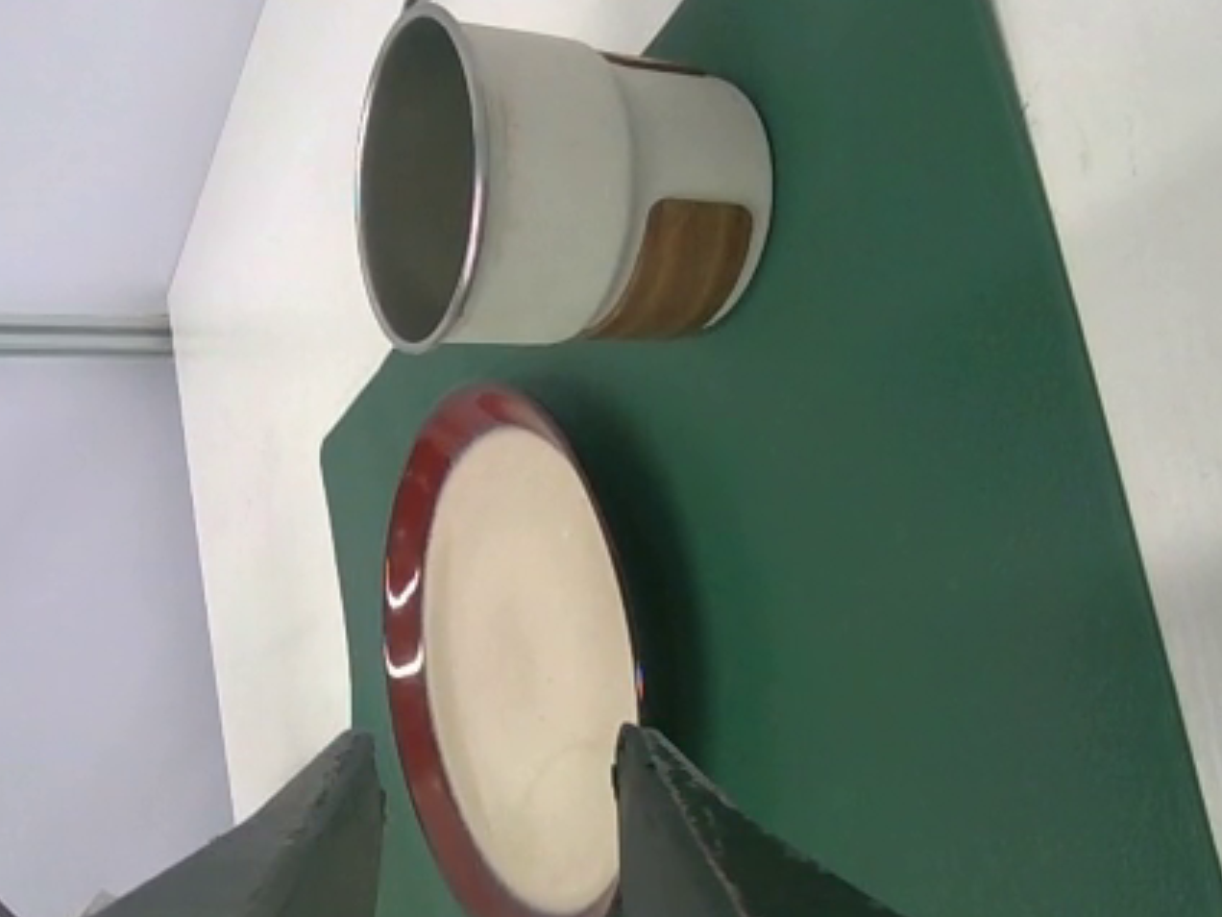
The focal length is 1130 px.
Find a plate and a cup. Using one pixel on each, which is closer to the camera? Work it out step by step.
Plate: at (511, 644), depth ≈ 40.4 cm
Cup: at (560, 191), depth ≈ 24.1 cm
Depths: 24.1 < 40.4
Answer: cup
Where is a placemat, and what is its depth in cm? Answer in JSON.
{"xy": [863, 488], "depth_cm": 25.6}
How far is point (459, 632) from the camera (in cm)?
44.4
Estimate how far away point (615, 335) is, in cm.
28.8
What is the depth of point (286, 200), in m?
0.642
